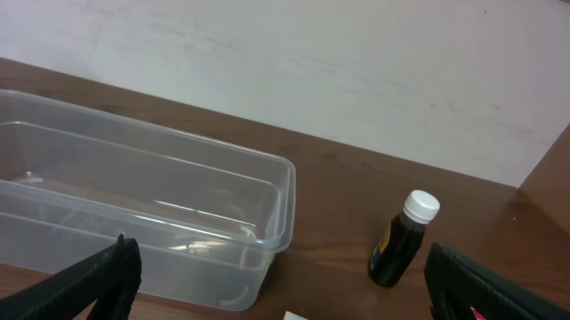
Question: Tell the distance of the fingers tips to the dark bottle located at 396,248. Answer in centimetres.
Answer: 24.0

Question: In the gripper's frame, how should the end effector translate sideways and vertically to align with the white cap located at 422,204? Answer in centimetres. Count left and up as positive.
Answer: (-13.4, -8.4)

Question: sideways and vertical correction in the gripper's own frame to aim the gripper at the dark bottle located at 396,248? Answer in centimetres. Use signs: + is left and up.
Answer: (-11.7, -13.6)

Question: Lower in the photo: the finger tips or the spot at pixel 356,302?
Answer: the spot at pixel 356,302

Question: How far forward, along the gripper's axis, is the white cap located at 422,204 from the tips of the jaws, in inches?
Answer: 6.5

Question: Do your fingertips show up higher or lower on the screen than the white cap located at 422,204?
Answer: lower

